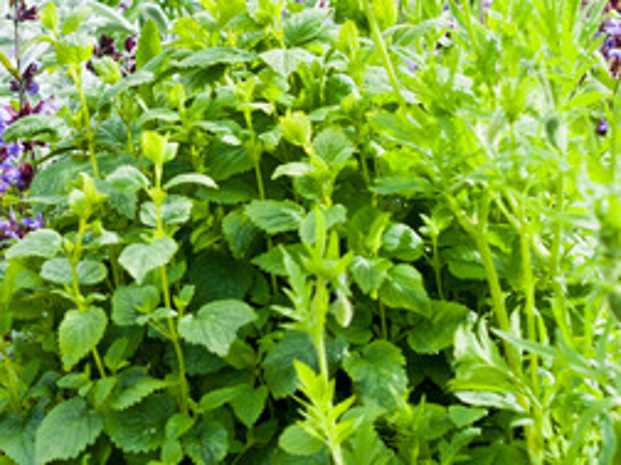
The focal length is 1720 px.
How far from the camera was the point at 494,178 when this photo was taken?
178 centimetres

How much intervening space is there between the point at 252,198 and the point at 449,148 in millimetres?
272

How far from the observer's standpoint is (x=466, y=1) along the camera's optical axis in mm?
1947

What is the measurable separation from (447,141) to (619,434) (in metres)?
0.34

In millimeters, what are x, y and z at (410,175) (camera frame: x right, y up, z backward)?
(107, 62, -1894)

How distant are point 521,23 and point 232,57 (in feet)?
1.06

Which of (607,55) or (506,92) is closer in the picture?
(506,92)

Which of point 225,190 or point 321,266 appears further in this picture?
point 225,190

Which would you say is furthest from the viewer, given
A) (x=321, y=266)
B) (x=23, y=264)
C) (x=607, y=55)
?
(x=607, y=55)

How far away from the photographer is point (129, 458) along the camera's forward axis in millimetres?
1986

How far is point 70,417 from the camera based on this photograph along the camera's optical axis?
1.91m

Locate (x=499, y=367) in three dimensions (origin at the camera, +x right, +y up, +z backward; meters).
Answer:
(0.18, -0.13, -1.75)

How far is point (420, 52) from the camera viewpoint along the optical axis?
206cm

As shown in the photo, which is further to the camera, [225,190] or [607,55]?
[607,55]

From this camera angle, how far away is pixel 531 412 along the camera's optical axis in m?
1.88

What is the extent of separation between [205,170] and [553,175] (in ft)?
1.34

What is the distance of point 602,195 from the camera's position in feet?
5.44

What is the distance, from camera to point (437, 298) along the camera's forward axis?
6.86 ft

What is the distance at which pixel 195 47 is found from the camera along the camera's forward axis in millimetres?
2063

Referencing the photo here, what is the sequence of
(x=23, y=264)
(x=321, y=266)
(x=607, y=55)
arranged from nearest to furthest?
(x=321, y=266) → (x=23, y=264) → (x=607, y=55)

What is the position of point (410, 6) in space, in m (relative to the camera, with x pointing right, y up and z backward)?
(0.12, 0.28, -2.15)

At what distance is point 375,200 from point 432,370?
0.20 meters

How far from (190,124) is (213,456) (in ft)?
1.24
